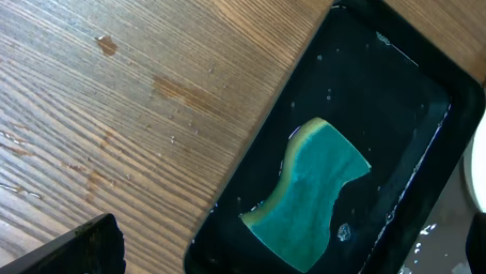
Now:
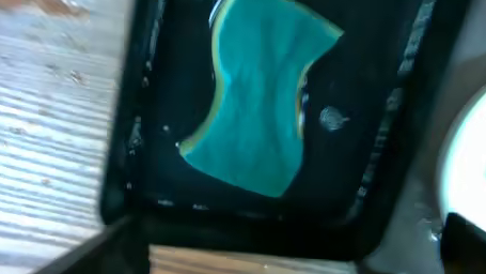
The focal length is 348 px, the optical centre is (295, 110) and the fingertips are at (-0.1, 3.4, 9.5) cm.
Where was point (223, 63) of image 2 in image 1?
[297, 168]
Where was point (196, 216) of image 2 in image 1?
out of view
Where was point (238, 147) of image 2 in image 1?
[291, 228]
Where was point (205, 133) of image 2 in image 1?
[268, 213]
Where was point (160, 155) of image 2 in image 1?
[225, 221]
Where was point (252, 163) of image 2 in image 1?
[296, 242]
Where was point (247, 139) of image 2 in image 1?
[299, 224]
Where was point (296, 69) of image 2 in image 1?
[340, 183]
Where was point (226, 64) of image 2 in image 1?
[299, 169]
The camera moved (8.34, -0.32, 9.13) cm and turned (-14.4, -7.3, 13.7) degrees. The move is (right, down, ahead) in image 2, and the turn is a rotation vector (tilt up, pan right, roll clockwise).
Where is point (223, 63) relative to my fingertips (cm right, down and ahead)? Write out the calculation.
Match in image 1: (297, 168)
Lens distortion: small
With the camera's turn undone = (297, 168) rotated by (14.4, 7.3, -13.7) degrees = (344, 73)
Disparity in x = 344 - 223 = 121 px
Pixels from centre = 344 - 295 = 49 px
Depth = (focal length * move right - pixels from centre * move ahead) / disparity = (348 * 8.34 - 49 * 9.13) / 121 = (2902.32 - 447.37) / 121 = 2454.95 / 121 = 20.3 cm
Right of the camera = (x - centre x) * depth / focal length = (223 - 295) * 20.3 / 348 = -4.2 cm
Down from the camera = (y - centre y) * depth / focal length = (63 - 110) * 20.3 / 348 = -2.7 cm
Offset = (right, down, depth) - fingertips = (-4.2, -2.7, 20.3) - (-0.1, 3.4, 9.5) = (-4.1, -6.1, 10.8) cm
Would the fingertips close on that exact spot? no
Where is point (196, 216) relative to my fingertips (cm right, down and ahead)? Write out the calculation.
Match in image 1: out of view, so can't triangulate
Depth by eye ~ 24.9 cm
Right of the camera ~ -7.2 cm
Down from the camera ~ 7.7 cm
Offset = (right, down, depth) - fingertips = (-7.2, 7.7, 24.9) - (-0.1, 3.4, 9.5) = (-7.1, 4.3, 15.4) cm
Would the fingertips close on that exact spot? no
